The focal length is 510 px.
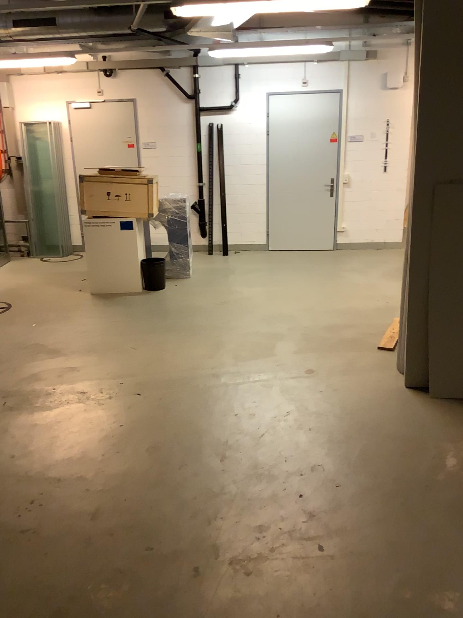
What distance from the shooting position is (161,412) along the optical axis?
3.30 m

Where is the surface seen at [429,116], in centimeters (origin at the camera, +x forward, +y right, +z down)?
(321, 125, -117)

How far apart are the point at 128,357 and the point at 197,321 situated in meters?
0.99

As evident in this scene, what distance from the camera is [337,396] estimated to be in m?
3.42

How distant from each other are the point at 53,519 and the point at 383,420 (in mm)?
1916

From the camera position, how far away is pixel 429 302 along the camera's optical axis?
11.2ft

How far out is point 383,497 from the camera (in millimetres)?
2430

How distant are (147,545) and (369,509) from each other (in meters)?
1.01

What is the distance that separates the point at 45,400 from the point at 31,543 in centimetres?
135

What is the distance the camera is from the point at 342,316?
16.2 ft

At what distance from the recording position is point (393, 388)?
3492mm

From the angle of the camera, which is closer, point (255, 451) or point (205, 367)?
point (255, 451)

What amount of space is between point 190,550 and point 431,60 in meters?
3.07

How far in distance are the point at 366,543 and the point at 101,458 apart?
1454 millimetres

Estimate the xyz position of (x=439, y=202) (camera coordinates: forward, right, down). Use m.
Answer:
(3.31, 1.35, -0.64)

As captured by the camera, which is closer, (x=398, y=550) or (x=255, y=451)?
(x=398, y=550)

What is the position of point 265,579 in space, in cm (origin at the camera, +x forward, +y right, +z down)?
(200, 14, 108)

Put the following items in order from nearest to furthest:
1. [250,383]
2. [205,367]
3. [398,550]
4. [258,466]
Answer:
[398,550]
[258,466]
[250,383]
[205,367]

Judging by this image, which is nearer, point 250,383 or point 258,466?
point 258,466

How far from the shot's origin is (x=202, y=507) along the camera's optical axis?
242 cm

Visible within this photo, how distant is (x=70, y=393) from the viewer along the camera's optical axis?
3566 millimetres

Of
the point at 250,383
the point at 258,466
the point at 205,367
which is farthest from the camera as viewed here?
the point at 205,367

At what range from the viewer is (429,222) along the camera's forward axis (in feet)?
11.0
